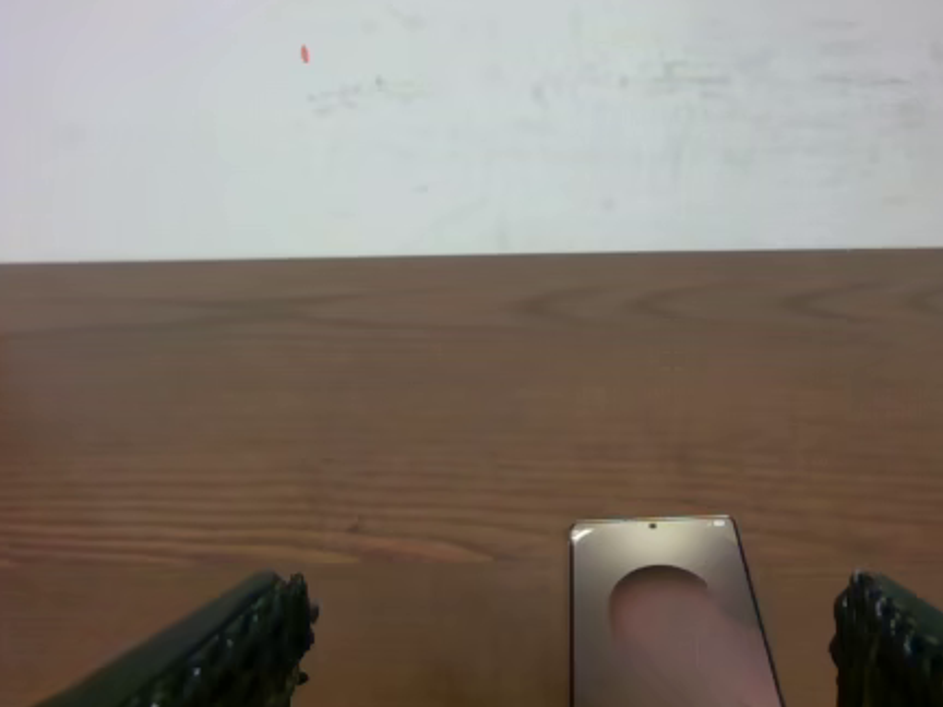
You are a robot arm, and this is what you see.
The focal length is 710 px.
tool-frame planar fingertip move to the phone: right: 4.0 cm / down: 16.0 cm
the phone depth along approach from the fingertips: 11.7 cm
